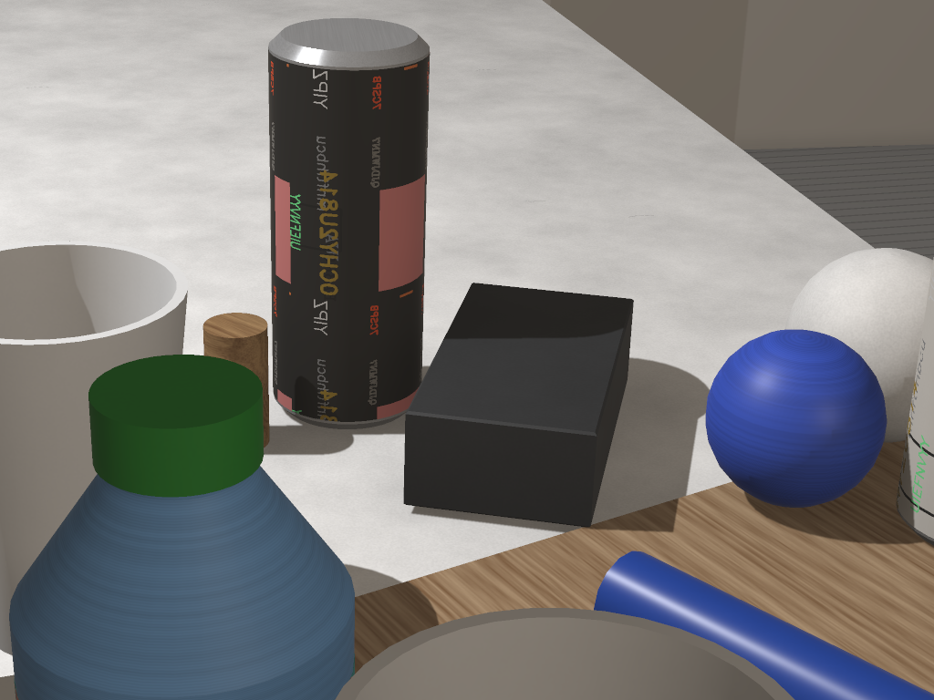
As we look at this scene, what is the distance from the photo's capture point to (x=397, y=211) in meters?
0.569

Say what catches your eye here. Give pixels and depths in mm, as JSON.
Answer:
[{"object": "bottle", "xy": [182, 557], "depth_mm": 294}, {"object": "can", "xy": [347, 219], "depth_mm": 564}]

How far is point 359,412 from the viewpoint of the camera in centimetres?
59.3

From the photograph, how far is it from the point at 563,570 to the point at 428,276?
0.798ft

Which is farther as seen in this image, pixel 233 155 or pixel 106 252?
pixel 233 155

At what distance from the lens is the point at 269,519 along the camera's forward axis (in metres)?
0.304

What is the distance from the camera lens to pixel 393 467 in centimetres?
57.6

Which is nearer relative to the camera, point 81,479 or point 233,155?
point 81,479

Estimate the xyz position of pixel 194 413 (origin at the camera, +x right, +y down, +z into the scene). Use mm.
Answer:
(-46, 11, 293)

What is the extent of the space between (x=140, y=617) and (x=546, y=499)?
10.12 inches

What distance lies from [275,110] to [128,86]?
1.468ft

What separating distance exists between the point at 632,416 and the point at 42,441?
0.816 feet

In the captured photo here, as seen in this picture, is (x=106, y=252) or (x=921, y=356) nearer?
(x=106, y=252)

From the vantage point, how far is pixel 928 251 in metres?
3.493

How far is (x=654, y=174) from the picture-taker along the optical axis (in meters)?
0.869

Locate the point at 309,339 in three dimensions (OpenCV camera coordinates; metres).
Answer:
(-0.053, -0.004, 0.584)

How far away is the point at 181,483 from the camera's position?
0.956 ft

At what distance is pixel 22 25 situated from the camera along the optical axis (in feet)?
3.625
